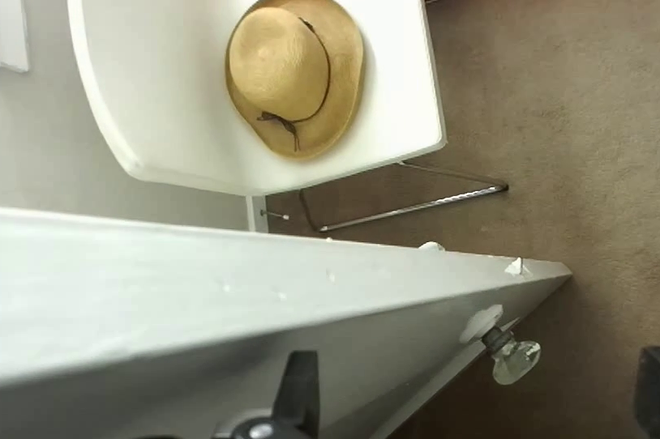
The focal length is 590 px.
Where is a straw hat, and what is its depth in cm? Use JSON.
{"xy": [294, 57], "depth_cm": 107.2}
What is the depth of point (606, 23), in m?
1.45
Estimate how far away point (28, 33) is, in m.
1.06
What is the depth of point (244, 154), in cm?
118.9
